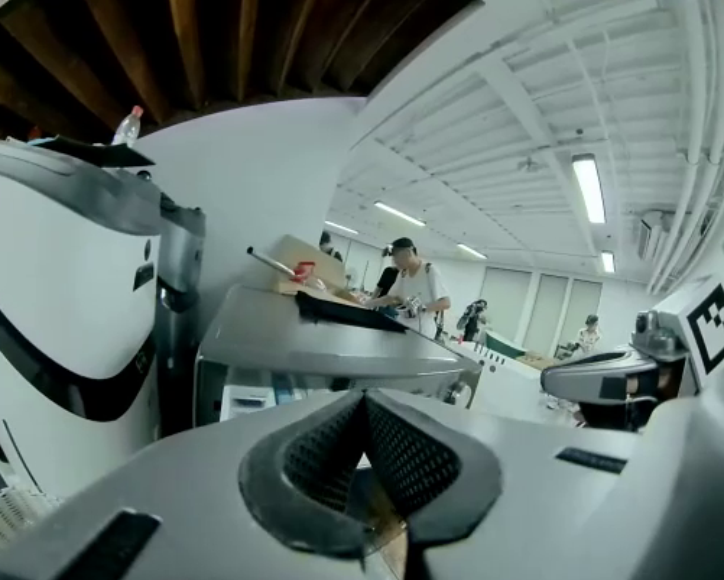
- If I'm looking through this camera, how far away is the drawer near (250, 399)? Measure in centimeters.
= 25.3
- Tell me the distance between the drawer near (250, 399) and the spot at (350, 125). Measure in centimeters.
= 210.1
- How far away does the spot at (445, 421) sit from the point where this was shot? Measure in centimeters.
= 6.7
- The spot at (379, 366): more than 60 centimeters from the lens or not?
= No
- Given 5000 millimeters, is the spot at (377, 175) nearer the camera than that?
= Yes
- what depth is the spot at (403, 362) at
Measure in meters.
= 0.402
